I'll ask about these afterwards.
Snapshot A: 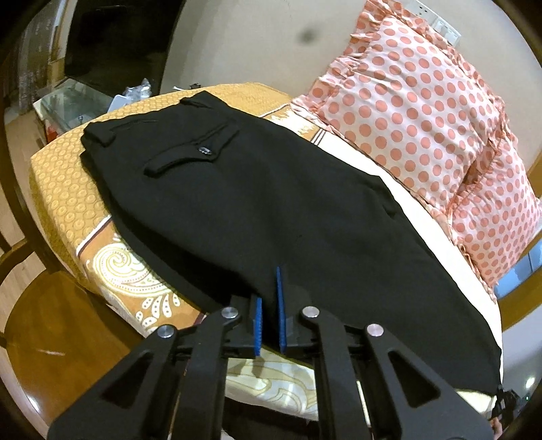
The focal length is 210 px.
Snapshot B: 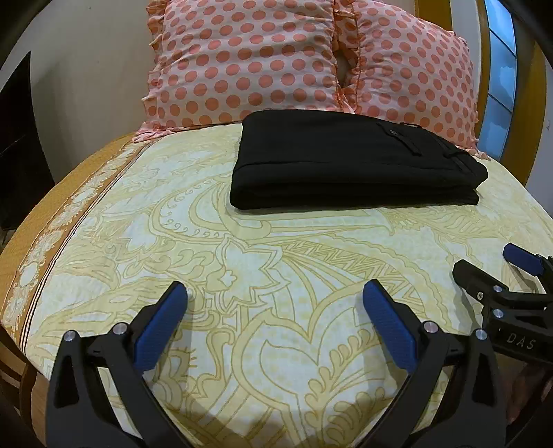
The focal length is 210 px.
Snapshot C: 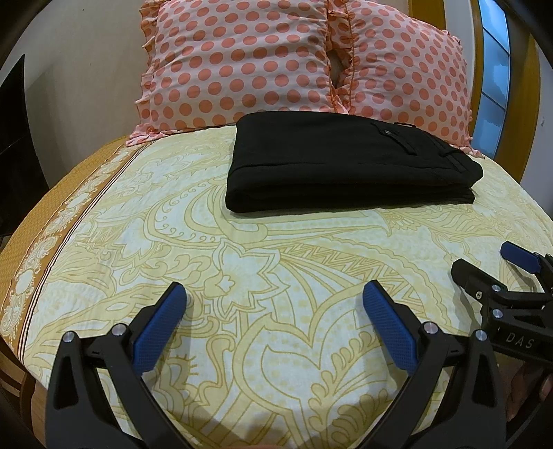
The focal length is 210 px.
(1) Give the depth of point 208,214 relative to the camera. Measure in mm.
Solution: approximately 168 millimetres
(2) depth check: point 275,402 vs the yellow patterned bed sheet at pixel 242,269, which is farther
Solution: the yellow patterned bed sheet at pixel 242,269
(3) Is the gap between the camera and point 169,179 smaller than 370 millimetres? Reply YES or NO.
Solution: YES
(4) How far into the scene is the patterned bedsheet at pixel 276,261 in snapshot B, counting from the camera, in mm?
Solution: approximately 132 millimetres
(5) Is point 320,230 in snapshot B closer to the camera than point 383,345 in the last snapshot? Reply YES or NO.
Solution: NO
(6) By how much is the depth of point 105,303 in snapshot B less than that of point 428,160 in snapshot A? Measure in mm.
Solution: 261 millimetres
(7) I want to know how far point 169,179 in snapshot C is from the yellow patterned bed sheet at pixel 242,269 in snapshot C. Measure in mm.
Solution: approximately 163 millimetres
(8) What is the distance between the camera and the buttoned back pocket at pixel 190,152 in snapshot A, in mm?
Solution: approximately 153 millimetres
